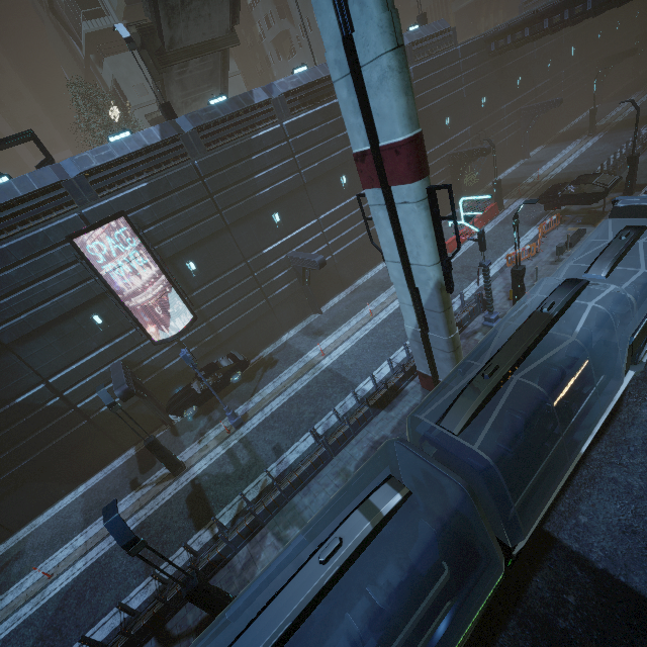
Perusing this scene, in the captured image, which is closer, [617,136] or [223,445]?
[223,445]

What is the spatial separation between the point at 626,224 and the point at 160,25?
23.8 metres

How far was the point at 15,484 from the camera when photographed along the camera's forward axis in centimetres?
1622

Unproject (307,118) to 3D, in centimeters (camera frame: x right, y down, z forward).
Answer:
(-98, -1282, 2027)

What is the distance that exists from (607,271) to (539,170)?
2724 centimetres

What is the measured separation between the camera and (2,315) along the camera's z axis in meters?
14.4

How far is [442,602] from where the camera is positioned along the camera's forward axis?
7.29 metres

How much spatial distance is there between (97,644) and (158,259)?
50.7 feet

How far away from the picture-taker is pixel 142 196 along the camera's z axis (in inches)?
642

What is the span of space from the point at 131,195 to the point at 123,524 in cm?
1469

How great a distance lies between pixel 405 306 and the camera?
1219cm

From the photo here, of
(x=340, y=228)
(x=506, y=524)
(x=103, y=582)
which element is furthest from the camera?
(x=340, y=228)

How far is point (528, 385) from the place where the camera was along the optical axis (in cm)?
934

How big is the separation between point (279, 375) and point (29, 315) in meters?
12.4

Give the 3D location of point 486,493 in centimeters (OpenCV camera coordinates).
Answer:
(454, 473, 899)

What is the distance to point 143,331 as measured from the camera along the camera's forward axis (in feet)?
57.3

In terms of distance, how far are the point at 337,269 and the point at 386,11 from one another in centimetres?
1802

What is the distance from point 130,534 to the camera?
25.5ft

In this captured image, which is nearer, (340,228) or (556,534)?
(556,534)

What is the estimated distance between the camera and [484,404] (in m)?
7.23

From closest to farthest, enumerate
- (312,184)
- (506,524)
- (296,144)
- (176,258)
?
1. (506,524)
2. (176,258)
3. (296,144)
4. (312,184)

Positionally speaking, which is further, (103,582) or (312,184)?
(312,184)

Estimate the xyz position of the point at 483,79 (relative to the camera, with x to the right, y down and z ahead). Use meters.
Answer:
(14.16, -21.57, 28.58)
